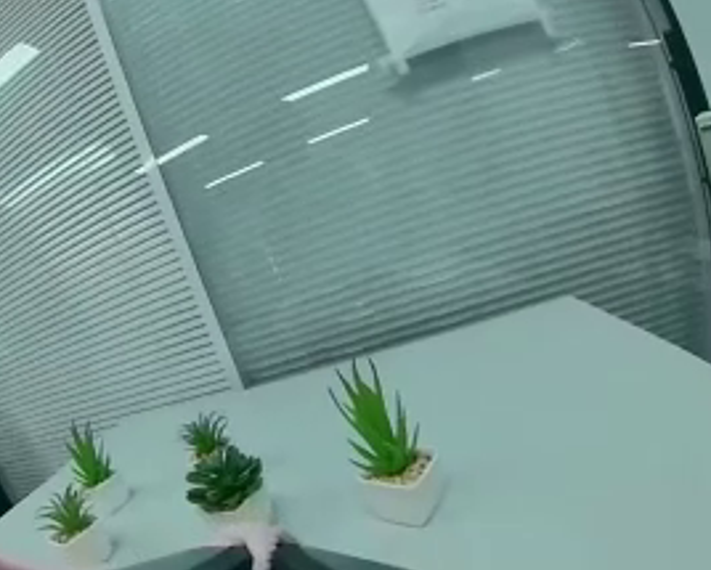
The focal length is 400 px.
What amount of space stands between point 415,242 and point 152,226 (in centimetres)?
55.7

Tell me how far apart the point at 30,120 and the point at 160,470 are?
3.033ft

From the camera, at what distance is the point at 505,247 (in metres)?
0.79

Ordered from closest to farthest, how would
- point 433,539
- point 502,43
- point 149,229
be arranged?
point 433,539 < point 502,43 < point 149,229

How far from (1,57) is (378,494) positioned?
1.32 meters

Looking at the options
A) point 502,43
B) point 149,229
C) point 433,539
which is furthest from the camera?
point 149,229

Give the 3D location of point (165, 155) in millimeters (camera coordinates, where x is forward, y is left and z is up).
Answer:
(796, 394, 292)

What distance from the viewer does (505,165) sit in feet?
2.55

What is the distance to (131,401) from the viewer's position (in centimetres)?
87.4

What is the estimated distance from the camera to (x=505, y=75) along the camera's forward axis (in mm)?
752

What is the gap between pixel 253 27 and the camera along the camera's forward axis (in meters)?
0.76

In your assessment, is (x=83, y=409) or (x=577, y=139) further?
(x=83, y=409)

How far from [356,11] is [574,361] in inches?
28.55

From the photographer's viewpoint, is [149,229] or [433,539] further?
[149,229]

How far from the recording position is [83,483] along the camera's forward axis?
0.39 meters

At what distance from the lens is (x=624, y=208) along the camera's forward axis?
77.5 cm

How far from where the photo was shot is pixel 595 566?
19.3 centimetres

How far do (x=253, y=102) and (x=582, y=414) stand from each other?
2.509 feet

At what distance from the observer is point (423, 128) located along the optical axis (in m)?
0.77

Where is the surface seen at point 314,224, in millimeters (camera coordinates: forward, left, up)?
(805, 80, 122)

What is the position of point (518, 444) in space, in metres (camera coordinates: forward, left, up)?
(0.343, -0.152, -0.138)

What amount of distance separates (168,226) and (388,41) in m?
0.57

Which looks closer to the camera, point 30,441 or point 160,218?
point 160,218
